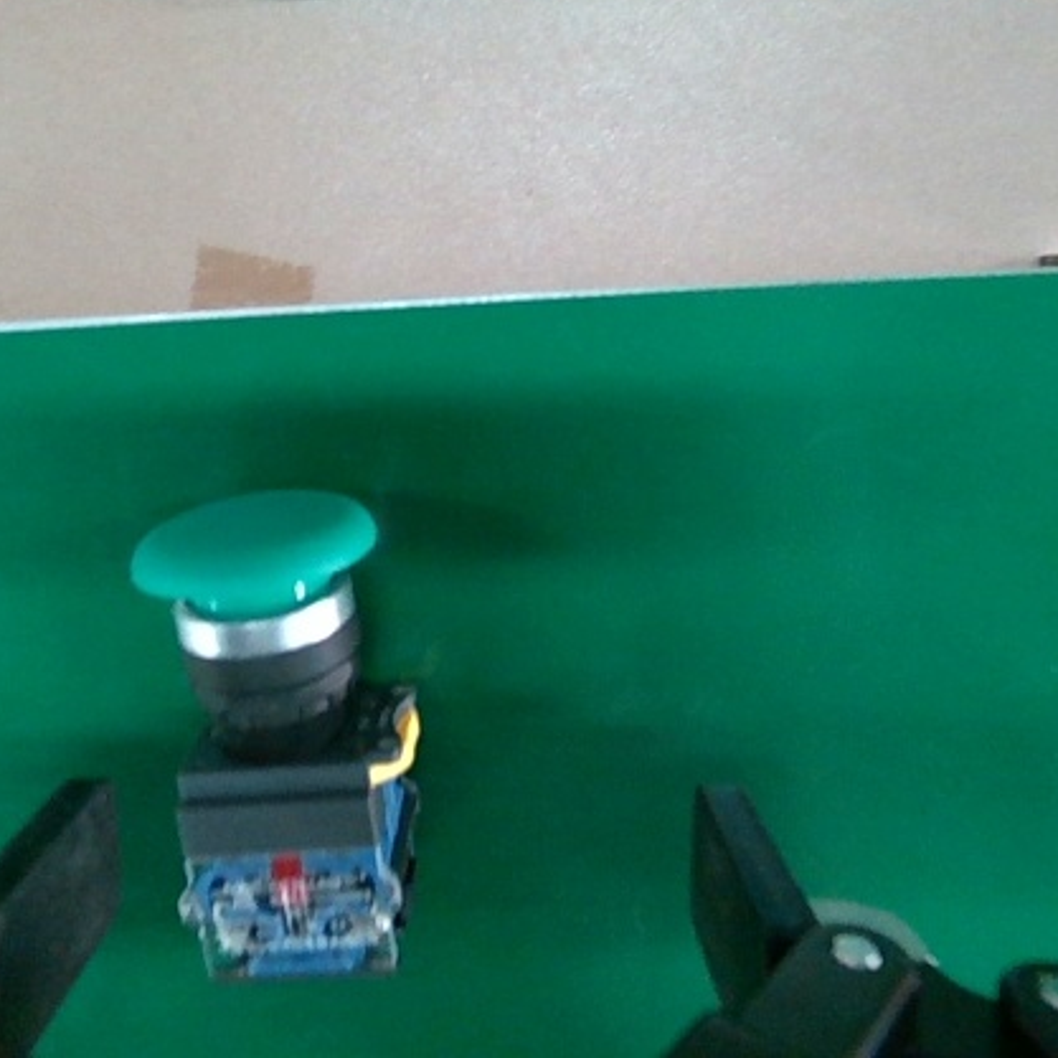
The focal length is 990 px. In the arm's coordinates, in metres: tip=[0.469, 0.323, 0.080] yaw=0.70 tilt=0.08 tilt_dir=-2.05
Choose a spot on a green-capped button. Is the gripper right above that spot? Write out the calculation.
Green-capped button: at (280, 754)
Where the gripper would land: (416, 800)
Error right in the image ≈ -0.020 m
Error up in the image ≈ 0.013 m
Image right, in the arm's axes = (cos(yaw), sin(yaw)) = (cos(0.70), sin(0.70)) = (0.765, 0.644)
Image up, in the arm's axes = (-sin(yaw), cos(yaw)) = (-0.644, 0.765)
Move = error right × image right + error up × image up = -0.020 × (0.765, 0.644) + 0.013 × (-0.644, 0.765) = (-0.024, -0.003) m
Target = tip + move = (0.469, 0.323) + (-0.024, -0.003) = (0.445, 0.320) m
Length of the move = √((-0.024)² + (-0.003)²) = 0.024 m
Lined up (within 0.02 m)? 0.024 ≥ 0.02, so no
